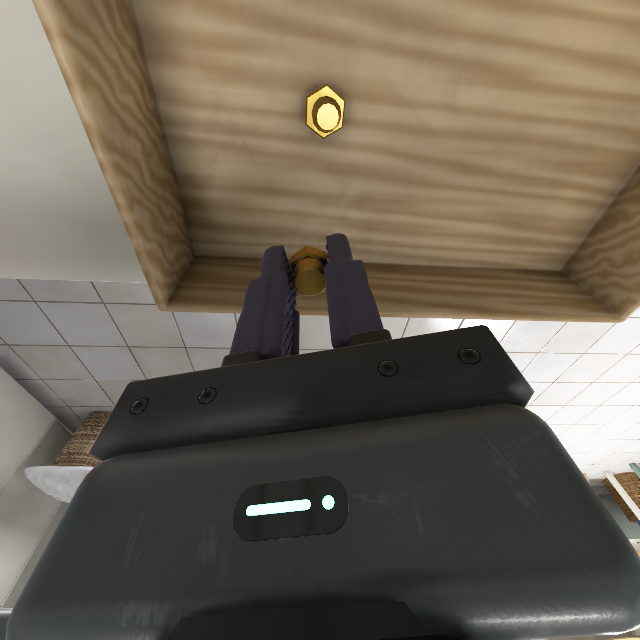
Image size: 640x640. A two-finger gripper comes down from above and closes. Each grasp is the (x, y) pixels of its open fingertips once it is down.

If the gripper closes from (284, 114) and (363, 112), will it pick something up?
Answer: Yes

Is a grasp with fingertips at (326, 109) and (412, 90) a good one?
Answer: No

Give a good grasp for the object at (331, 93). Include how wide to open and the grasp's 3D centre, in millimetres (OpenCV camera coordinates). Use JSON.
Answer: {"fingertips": [[297, 136], [354, 82]], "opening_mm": 53, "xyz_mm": [3, -155, 204]}

